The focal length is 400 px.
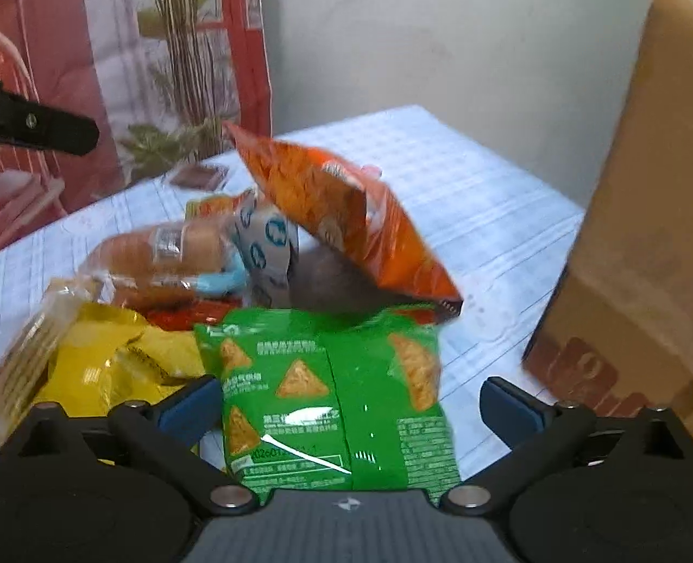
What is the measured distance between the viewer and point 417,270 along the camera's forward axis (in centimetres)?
22.5

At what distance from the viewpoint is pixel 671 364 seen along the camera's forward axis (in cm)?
13.6

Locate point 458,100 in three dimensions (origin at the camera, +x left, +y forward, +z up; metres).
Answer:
(-0.282, 0.933, 0.456)

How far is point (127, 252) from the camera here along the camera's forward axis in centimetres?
21.3

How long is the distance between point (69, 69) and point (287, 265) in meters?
0.578

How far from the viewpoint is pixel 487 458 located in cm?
19.5

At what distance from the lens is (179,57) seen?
0.627 metres

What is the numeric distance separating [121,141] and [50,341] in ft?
1.895

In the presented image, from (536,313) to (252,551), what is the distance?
0.873ft

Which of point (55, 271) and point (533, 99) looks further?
point (533, 99)

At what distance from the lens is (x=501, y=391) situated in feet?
0.350

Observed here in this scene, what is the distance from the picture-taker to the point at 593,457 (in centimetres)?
7.4

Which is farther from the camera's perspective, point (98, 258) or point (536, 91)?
point (536, 91)

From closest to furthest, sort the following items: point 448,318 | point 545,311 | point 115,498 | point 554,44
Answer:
point 115,498, point 545,311, point 448,318, point 554,44

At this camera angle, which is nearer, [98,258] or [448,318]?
[98,258]

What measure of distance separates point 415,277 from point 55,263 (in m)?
0.320

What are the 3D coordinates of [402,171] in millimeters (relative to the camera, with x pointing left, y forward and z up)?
(-56, 402, 112)

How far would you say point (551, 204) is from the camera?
36.9 cm

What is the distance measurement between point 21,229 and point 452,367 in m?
0.658

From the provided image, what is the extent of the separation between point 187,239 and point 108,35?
555mm

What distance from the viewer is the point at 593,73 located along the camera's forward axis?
81.5cm

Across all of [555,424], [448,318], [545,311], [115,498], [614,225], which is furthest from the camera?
[448,318]

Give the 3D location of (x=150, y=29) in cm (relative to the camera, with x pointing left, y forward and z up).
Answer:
(33.9, 55.1, 43.5)
